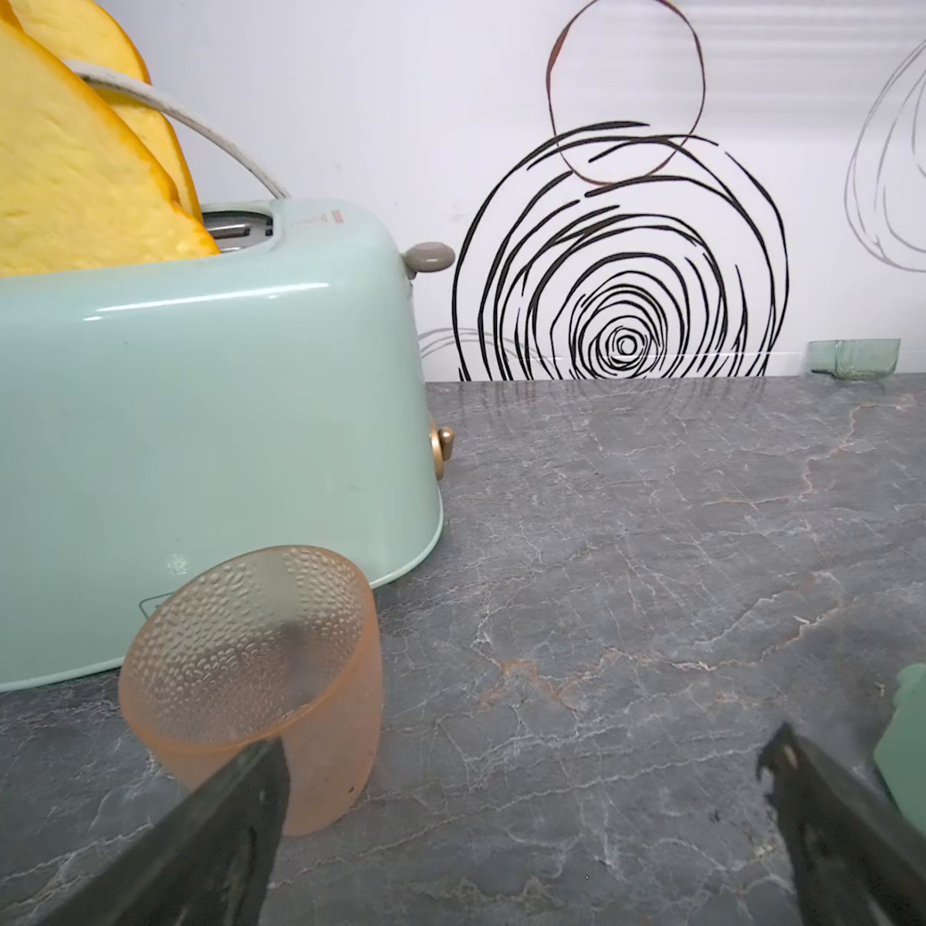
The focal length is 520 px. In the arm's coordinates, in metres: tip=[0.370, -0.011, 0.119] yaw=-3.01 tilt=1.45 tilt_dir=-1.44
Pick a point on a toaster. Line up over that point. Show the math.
Toaster: at (109, 481)
Where the gripper would land: below the picture
Gap right in the picture ≈ -0.151 m
Gap up in the picture ≈ 0.103 m
Picture right, in the arm's axes = (cos(yaw), sin(yaw)) = (cos(-3.01), sin(-3.01)) = (-0.991, -0.131)
Picture up, in the arm's axes = (-sin(yaw), cos(yaw)) = (0.131, -0.991)
Move = gap right × picture right + gap up × picture up = -0.151 × (-0.991, -0.131) + 0.103 × (0.131, -0.991) = (0.163, -0.082) m
Goal = tip + move = (0.370, -0.011) + (0.163, -0.082) = (0.533, -0.093) m
Length of the move = √(0.163² + (-0.082)²) = 0.182 m
Lined up already (within 0.02 m)? 0.182 ≥ 0.02, so no
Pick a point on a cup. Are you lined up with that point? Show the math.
Cup: at (262, 680)
Where the gripper would land: below the picture
Gap right in the picture ≈ -0.107 m
Gap up in the picture ≈ 0.079 m
Picture right, in the arm's axes = (cos(yaw), sin(yaw)) = (cos(-3.01), sin(-3.01)) = (-0.991, -0.131)
Picture up, in the arm's axes = (-sin(yaw), cos(yaw)) = (0.131, -0.991)
Move = gap right × picture right + gap up × picture up = -0.107 × (-0.991, -0.131) + 0.079 × (0.131, -0.991) = (0.116, -0.064) m
Goal = tip + move = (0.370, -0.011) + (0.116, -0.064) = (0.486, -0.075) m
Length of the move = √(0.116² + (-0.064)²) = 0.132 m
Lined up (within 0.02 m)? 0.132 ≥ 0.02, so no
